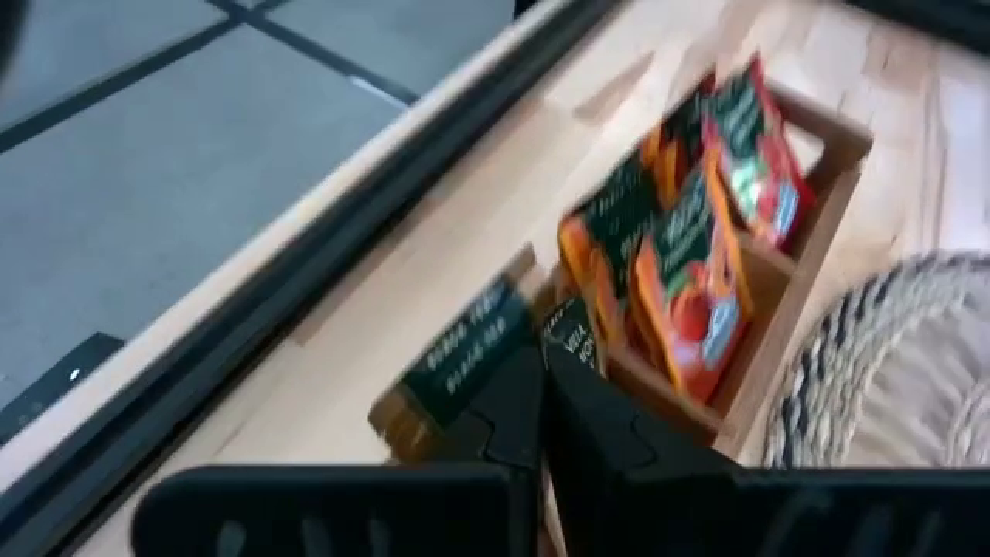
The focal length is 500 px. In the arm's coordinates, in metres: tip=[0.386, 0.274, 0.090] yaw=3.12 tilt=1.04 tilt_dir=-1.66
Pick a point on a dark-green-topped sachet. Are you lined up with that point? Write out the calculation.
Dark-green-topped sachet: pixel (421, 404)
Spot straight below the gripper: (499, 492)
Gap right in the picture ≈ -0.026 m
Gap up in the picture ≈ -0.001 m
Picture right, in the arm's axes = (cos(yaw), sin(yaw)) = (cos(3.12), sin(3.12)) = (-1.000, 0.022)
Picture up, in the arm's axes = (-sin(yaw), cos(yaw)) = (-0.022, -1.000)
Move = gap right × picture right + gap up × picture up = -0.026 × (-1.000, 0.022) + (-0.001) × (-0.022, -1.000) = (0.026, 0.000) m
Target = tip + move = (0.386, 0.274) + (0.026, 0.000) = (0.412, 0.274) m
Distance to move = √(0.026² + 0.000²) = 0.026 m
Lined up (within 0.02 m)? 0.026 ≥ 0.02, so no
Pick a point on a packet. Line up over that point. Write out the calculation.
Packet: pixel (771, 195)
Spot straight below the gripper: (499, 492)
Gap right in the picture ≈ 0.106 m
Gap up in the picture ≈ 0.103 m
Picture right, in the arm's axes = (cos(yaw), sin(yaw)) = (cos(3.12), sin(3.12)) = (-1.000, 0.022)
Picture up, in the arm's axes = (-sin(yaw), cos(yaw)) = (-0.022, -1.000)
Move = gap right × picture right + gap up × picture up = 0.106 × (-1.000, 0.022) + 0.103 × (-0.022, -1.000) = (-0.108, -0.101) m
Target = tip + move = (0.386, 0.274) + (-0.108, -0.101) = (0.278, 0.173) m
Distance to move = √((-0.108)² + (-0.101)²) = 0.148 m
Lined up already (within 0.02 m)? 0.148 ≥ 0.02, so no
